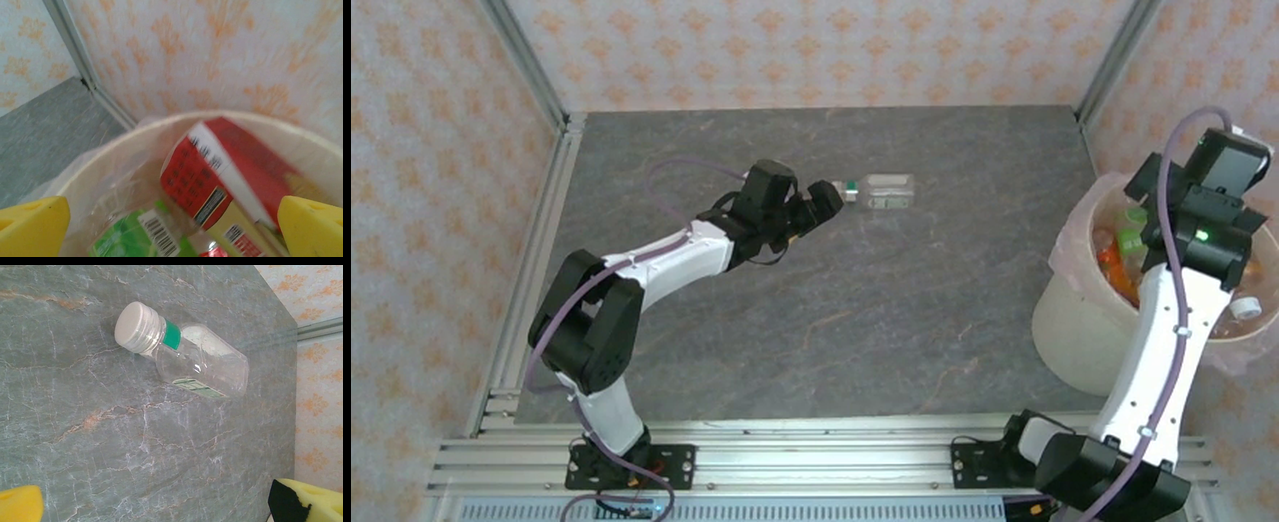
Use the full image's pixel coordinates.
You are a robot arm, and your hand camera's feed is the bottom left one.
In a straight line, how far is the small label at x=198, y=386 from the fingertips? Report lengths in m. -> 0.173
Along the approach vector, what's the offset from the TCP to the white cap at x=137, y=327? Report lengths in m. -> 0.124
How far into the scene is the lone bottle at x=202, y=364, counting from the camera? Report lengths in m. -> 0.221
